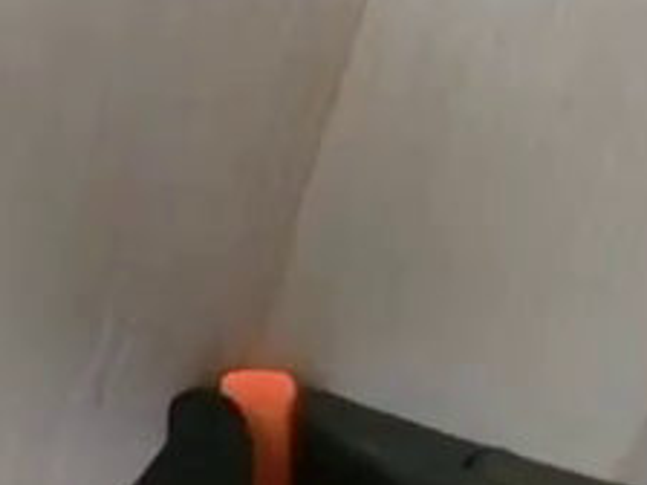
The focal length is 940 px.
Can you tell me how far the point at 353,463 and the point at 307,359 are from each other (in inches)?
0.93

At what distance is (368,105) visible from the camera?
0.097 metres

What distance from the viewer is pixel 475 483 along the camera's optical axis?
0.244 feet

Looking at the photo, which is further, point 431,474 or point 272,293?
point 272,293

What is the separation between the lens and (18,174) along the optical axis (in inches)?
3.73

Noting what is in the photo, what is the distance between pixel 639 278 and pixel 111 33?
62mm

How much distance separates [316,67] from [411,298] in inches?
1.09

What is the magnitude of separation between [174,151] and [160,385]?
0.091ft

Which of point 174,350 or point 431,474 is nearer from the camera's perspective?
point 431,474

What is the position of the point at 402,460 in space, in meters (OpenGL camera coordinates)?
(0.006, -0.019, -0.083)

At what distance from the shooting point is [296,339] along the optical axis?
10.6 cm

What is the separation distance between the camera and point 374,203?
0.101 metres

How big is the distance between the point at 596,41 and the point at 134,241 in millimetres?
50

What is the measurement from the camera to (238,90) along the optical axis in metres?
0.095

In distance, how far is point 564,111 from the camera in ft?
0.329

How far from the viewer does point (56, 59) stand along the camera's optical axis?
3.58 inches

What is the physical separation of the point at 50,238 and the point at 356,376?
0.038 m

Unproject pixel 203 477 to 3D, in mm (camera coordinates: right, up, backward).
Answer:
(-11, -20, -81)

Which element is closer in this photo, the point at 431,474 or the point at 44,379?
the point at 431,474

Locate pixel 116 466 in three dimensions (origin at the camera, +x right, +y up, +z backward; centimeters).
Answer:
(-2.5, -2.6, -11.0)

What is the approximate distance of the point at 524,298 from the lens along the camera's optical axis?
0.108 metres
